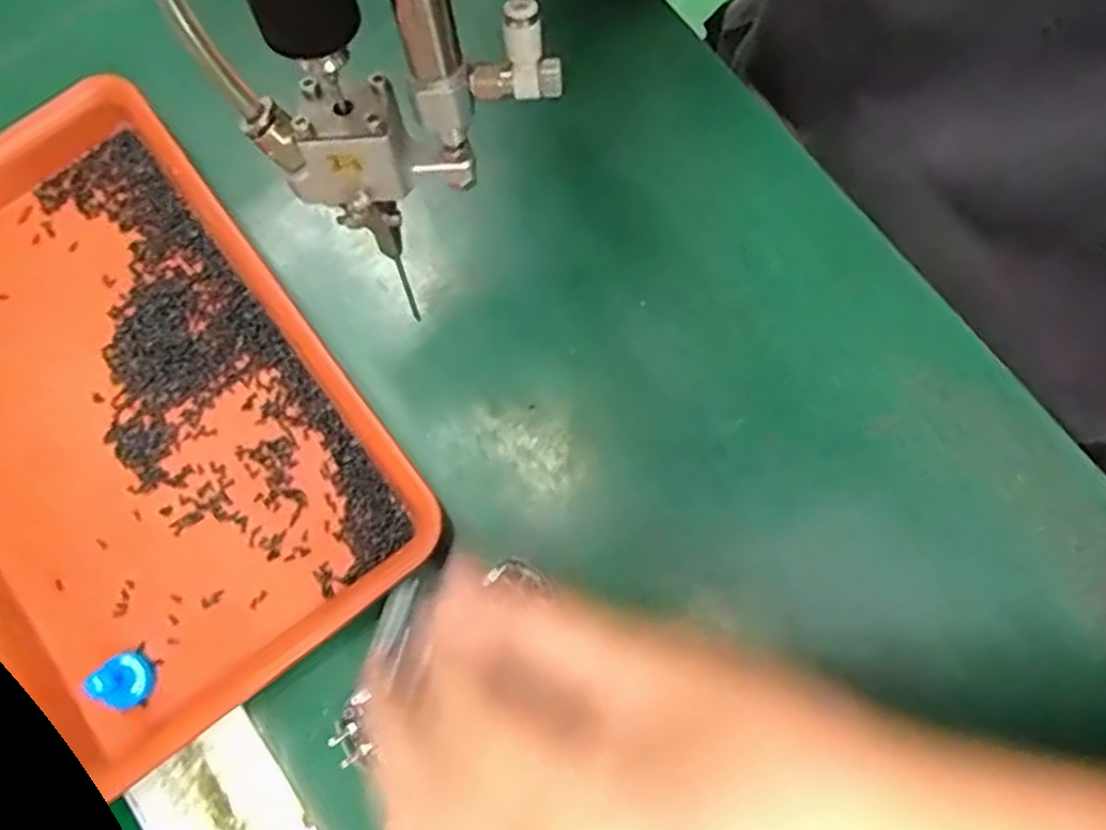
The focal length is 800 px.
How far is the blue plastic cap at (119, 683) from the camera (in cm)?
27.3
